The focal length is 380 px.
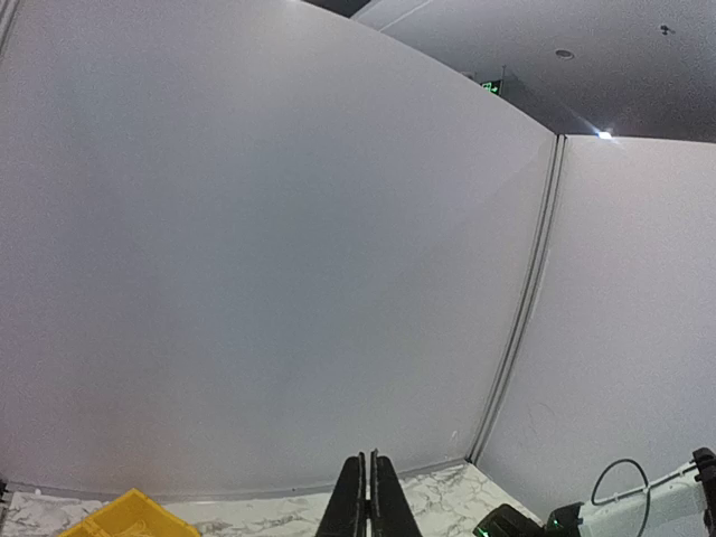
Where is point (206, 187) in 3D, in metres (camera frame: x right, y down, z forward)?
(-0.242, -0.135, 0.532)

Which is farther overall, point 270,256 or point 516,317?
point 516,317

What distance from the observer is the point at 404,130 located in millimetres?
669

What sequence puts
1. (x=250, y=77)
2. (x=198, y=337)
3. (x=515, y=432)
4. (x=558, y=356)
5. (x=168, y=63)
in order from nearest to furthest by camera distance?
(x=168, y=63) → (x=250, y=77) → (x=198, y=337) → (x=558, y=356) → (x=515, y=432)

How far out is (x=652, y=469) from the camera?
0.567 meters

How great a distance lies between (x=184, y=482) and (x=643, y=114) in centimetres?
312.5

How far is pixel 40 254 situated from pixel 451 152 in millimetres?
766

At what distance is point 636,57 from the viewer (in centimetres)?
155.7

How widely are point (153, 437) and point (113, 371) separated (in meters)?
0.148

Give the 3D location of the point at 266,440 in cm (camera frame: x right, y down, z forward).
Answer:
(-19.3, 32.2, 67.8)

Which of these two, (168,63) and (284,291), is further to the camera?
(284,291)

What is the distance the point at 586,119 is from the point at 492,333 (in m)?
2.486

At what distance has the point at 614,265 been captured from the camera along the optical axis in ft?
2.424

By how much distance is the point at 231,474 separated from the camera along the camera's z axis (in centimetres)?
65.5

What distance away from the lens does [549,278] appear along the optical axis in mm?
896

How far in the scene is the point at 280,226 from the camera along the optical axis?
0.604 m

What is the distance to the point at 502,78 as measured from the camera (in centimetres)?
247.4

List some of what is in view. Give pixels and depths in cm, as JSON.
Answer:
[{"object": "plain grey wall", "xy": [225, 224], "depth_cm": 56.0}]
